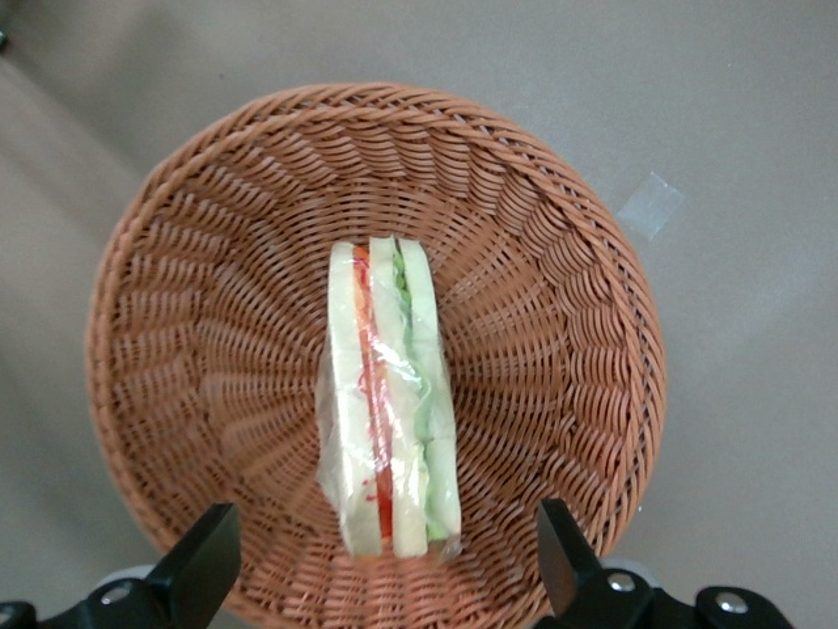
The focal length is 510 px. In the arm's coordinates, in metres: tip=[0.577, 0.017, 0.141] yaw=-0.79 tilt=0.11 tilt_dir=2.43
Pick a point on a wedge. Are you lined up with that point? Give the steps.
Wedge: pixel (389, 400)
Going straight down, the gripper lands at: (402, 438)
Gap right in the image ≈ -0.006 m
Gap up in the image ≈ 0.012 m
Image right, in the arm's axes = (cos(yaw), sin(yaw)) = (cos(-0.79), sin(-0.79)) = (0.704, -0.710)
Image up, in the arm's axes = (-sin(yaw), cos(yaw)) = (0.710, 0.704)
Move = gap right × image right + gap up × image up = -0.006 × (0.704, -0.710) + 0.012 × (0.710, 0.704) = (0.004, 0.013) m
Target = tip + move = (0.577, 0.017) + (0.004, 0.013) = (0.581, 0.030) m
Distance to move = √(0.004² + 0.013²) = 0.014 m
Lined up (within 0.02 m)? 0.014 < 0.02, so yes
